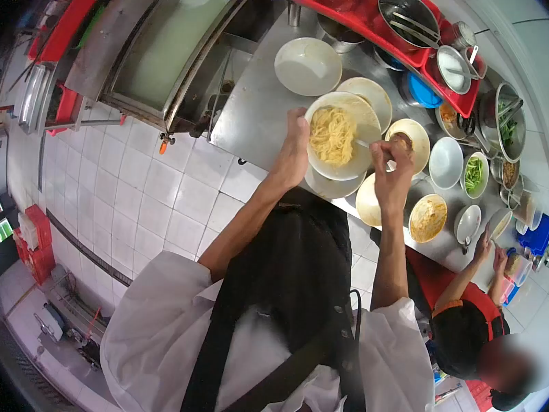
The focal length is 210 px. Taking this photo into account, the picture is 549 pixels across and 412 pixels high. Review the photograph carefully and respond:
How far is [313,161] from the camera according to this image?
1.126 feet

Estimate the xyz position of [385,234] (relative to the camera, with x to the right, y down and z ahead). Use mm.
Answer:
(194, 51, 331)

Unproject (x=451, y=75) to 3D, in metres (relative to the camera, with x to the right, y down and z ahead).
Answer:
(0.379, -0.286, 0.268)

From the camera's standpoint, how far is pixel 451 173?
19.41 inches

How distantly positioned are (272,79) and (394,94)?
1.130 ft

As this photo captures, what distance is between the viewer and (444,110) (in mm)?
422

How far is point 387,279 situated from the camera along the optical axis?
1.084ft

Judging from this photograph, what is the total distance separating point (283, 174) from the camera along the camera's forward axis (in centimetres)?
32.0

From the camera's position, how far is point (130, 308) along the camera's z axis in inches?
7.68

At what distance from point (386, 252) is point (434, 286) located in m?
0.606

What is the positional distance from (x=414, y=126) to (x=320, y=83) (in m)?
0.279

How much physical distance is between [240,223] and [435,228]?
607mm

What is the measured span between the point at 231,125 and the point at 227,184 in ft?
3.083

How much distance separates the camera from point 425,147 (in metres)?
0.459

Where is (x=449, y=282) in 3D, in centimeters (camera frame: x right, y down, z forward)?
(70.7, 31.7, 59.9)

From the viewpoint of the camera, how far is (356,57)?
469mm

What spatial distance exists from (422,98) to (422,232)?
407mm

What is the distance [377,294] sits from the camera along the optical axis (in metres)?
0.358
